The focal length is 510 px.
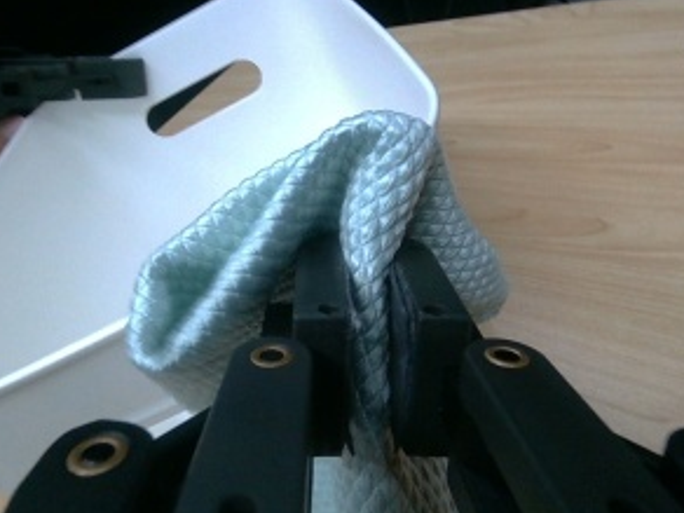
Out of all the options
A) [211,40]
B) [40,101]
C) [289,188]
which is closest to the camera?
[289,188]

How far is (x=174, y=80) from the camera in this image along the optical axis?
0.320 m

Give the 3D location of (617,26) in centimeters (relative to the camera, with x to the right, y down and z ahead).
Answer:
(20.4, -17.1, 38.9)

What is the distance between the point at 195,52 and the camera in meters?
0.315

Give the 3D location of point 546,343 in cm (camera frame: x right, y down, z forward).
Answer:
(9.1, 3.9, 23.3)

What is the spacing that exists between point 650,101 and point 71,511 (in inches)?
14.29

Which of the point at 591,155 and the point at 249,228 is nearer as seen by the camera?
the point at 249,228

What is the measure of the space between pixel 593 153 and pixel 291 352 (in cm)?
29.0

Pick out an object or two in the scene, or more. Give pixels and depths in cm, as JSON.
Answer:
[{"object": "cloth", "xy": [317, 195], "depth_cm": 10.1}]

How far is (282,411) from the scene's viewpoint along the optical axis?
61 mm

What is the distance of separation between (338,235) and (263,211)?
0.016 meters

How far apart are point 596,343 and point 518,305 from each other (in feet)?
0.125

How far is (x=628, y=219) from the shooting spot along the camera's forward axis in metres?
0.264

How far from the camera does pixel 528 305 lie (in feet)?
0.820

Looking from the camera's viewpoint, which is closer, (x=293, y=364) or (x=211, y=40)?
(x=293, y=364)

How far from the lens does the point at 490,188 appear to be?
31.8 centimetres

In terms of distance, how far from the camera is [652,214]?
10.24 inches

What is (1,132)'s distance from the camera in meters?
0.291
